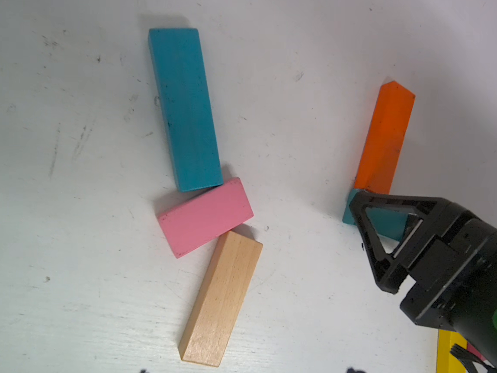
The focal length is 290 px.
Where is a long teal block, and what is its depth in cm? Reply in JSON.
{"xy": [184, 109], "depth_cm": 17.7}
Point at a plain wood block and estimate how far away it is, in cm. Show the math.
Position in the image: (219, 299)
Edges: (198, 292), (241, 308)
Size in the image = √((241 − 198)² + (308 − 292)²) = 46 px
Actual size ≈ 3.2 cm
Distance = focal length × actual size / size in the image = 290 × 3.2 / 46 = 20.2 cm
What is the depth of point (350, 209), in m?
0.243
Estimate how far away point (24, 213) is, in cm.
16.3
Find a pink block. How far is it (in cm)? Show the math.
Position in the image: (204, 218)
Edges: (166, 238), (246, 197)
Size in the image = √((246 − 166)² + (238 − 197)²) = 90 px
Actual size ≈ 5.8 cm
Distance = focal length × actual size / size in the image = 290 × 5.8 / 90 = 18.7 cm
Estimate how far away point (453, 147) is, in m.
0.297
